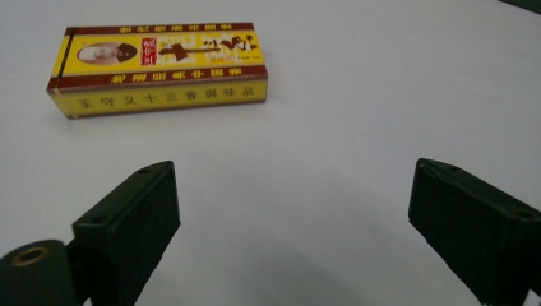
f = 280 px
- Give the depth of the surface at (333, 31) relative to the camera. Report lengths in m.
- Looks like 0.252 meters.
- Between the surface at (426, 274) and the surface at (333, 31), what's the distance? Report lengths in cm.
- Estimated: 20.8 centimeters.
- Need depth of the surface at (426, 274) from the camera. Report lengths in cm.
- Somewhere near 14.1 centimeters.
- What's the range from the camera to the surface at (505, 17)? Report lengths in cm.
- The surface at (505, 17) sits about 31.4 centimeters away.
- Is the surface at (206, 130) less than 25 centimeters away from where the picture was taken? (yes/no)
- yes
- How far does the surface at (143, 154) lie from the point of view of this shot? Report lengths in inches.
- 6.2 inches, roughly.
